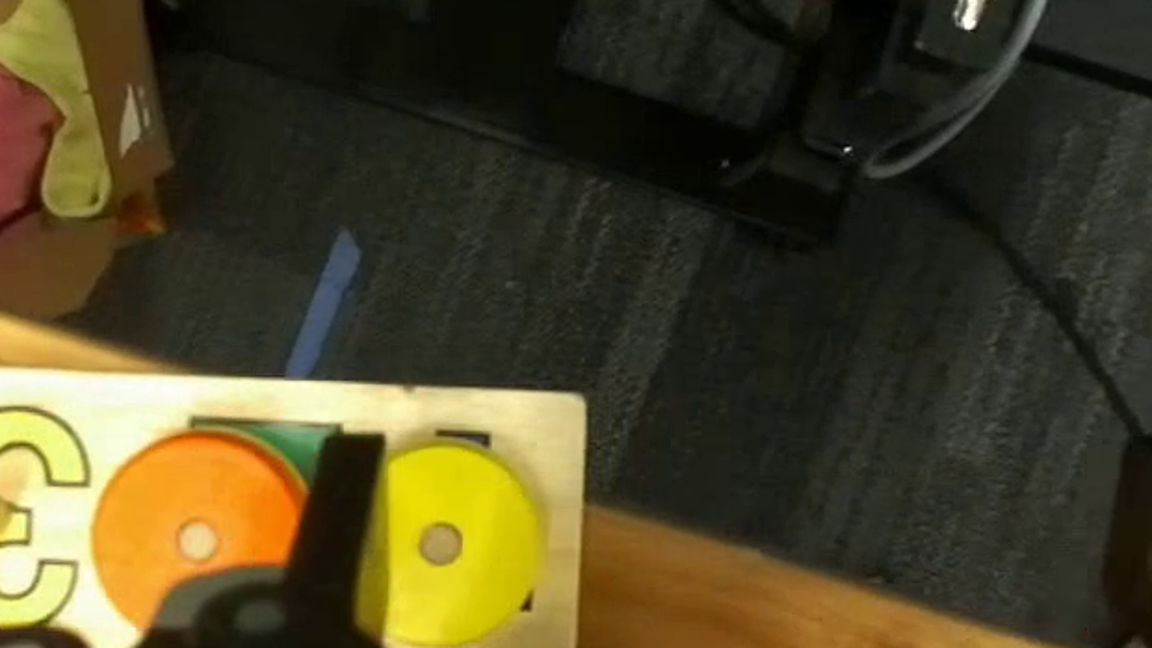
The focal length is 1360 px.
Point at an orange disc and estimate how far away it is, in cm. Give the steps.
Position in the image: (199, 505)
Endpoints: (96, 560), (293, 468)
Size in the image = √((293 − 96)² + (560 − 468)²) = 217 px
Physical size ≈ 3.7 cm
Distance = focal length × physical size ÷ size in the image = 1360 × 3.7 ÷ 217 = 23.2 cm
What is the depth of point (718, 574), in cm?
26.6
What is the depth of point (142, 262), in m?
1.199
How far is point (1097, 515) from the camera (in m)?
1.207
